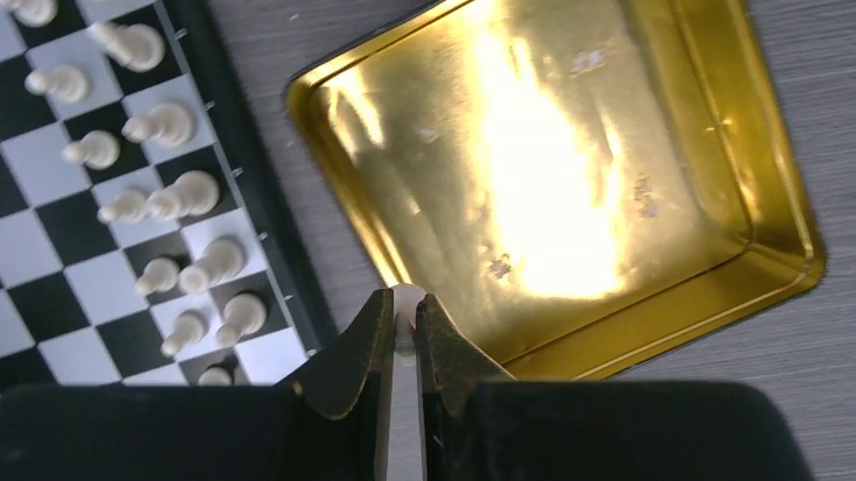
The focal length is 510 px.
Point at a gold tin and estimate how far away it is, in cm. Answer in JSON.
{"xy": [671, 294], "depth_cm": 25.3}
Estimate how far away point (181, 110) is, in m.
0.219
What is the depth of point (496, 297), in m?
0.259
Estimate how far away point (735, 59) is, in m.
0.200
